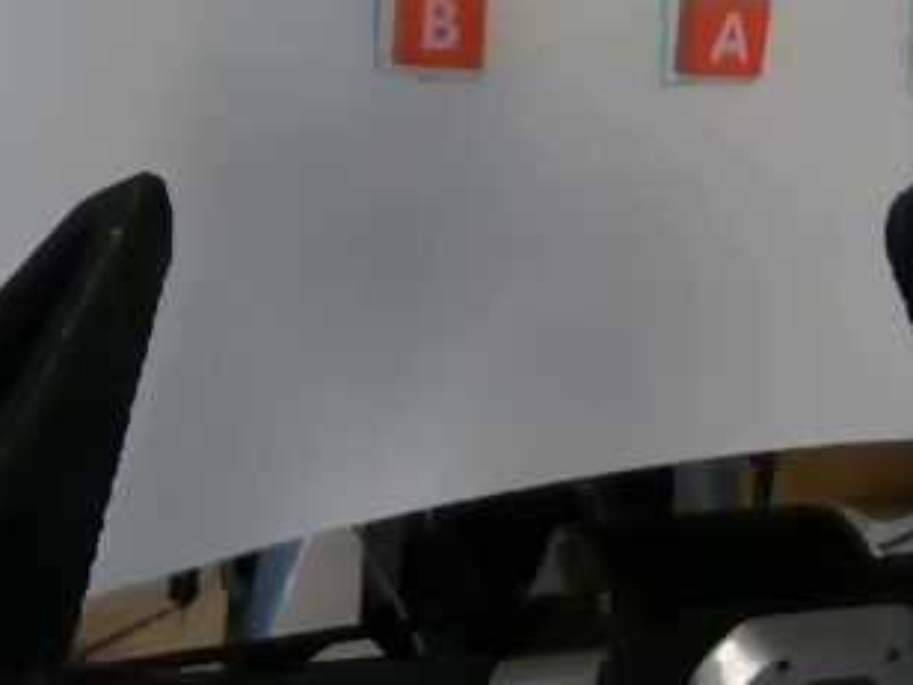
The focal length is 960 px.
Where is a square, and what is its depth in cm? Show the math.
Position in the image: (718, 19)
Endpoints: (681, 33), (767, 39)
Size in pixels = sqrt((767 - 681)**2 + (39 - 33)**2) = 86 px
True size ~ 3.3 cm
Distance from the camera = focal length * true size / size in pixels = 960 * 3.3 / 86 = 36.8 cm
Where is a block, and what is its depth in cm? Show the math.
Position in the image: (443, 4)
Endpoints: (396, 21), (485, 27)
Size in pixels = sqrt((485 - 396)**2 + (27 - 21)**2) = 89 px
True size ~ 3.1 cm
Distance from the camera = focal length * true size / size in pixels = 960 * 3.1 / 89 = 33.4 cm
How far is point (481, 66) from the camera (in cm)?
33.9
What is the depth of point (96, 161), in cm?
33.2
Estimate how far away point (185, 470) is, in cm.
37.2
